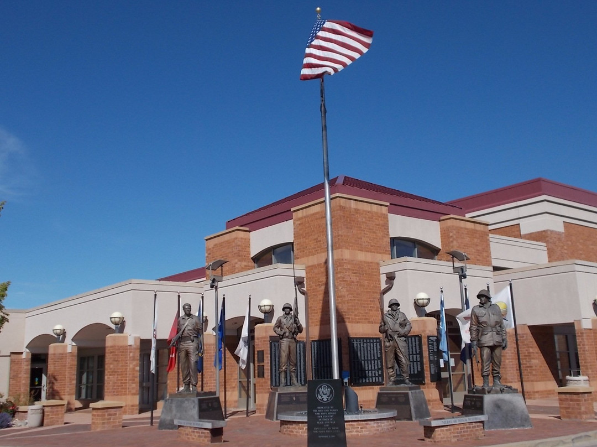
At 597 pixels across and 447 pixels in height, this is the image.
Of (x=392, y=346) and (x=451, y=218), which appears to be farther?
(x=451, y=218)

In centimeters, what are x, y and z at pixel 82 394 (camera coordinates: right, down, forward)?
(-1093, 867, 3216)

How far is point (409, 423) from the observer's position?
52.2ft

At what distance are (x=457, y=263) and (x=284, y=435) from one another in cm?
1207

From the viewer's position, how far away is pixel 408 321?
17.5 meters

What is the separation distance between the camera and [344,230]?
22094 millimetres

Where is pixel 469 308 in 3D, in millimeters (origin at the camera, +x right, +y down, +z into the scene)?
(5230, 2619, 19469)

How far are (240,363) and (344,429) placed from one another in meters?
8.09

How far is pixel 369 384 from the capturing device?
20859 mm

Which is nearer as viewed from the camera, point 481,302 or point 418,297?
point 481,302

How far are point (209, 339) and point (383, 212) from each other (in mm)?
8125

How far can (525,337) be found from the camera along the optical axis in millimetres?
23734

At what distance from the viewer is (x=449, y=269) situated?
23094 millimetres

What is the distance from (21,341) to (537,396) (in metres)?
23.6

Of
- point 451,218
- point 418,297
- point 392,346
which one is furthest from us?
point 451,218

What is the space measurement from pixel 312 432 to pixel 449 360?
34.3 feet

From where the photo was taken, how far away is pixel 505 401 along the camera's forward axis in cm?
1429

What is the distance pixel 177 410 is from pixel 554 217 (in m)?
21.3

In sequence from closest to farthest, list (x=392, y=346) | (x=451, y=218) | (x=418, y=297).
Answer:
1. (x=392, y=346)
2. (x=418, y=297)
3. (x=451, y=218)

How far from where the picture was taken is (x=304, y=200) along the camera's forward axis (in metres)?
26.2

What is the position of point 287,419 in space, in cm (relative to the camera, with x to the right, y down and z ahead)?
(-25, 435, 1412)

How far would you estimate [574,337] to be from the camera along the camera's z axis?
84.9 feet

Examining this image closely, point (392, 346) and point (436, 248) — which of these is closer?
point (392, 346)
